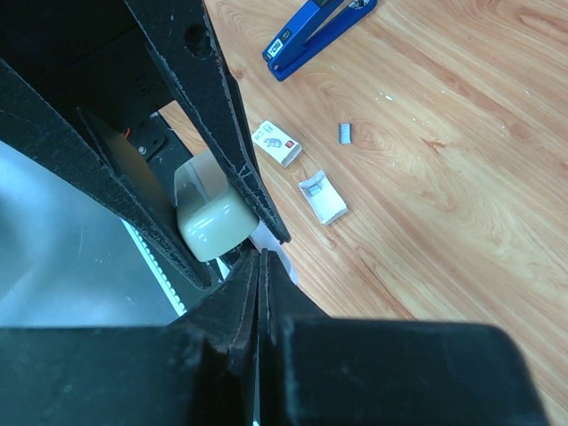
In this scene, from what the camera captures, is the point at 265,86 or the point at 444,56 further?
the point at 265,86

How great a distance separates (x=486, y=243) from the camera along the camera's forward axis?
0.36 metres

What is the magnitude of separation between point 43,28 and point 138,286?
16.32 inches

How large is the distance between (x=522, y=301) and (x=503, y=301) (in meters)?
0.01

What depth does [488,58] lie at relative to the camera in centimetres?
40.5

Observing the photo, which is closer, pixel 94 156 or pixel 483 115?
pixel 94 156

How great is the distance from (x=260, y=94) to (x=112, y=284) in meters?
0.31

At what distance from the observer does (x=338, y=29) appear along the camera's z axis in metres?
0.46

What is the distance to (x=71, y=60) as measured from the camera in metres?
0.11

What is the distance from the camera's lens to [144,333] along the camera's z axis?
0.03m

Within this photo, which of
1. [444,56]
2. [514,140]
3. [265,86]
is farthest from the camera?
[265,86]

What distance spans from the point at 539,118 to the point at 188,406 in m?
0.44

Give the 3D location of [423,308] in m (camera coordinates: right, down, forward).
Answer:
(0.130, 0.090, 0.369)

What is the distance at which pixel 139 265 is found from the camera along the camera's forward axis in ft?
1.56

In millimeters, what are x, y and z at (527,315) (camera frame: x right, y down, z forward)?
(209, 89, 343)

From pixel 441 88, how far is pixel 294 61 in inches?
6.73

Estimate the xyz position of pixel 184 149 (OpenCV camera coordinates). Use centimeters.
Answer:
(-13.3, -8.4, 49.8)

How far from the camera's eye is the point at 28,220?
561mm

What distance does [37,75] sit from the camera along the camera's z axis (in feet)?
0.31

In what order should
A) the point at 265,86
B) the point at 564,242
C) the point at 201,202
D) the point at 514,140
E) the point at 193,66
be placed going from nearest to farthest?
the point at 193,66 → the point at 201,202 → the point at 564,242 → the point at 514,140 → the point at 265,86

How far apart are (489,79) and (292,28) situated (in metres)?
0.22

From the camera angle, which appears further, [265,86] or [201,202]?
[265,86]

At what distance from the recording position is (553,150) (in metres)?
0.37
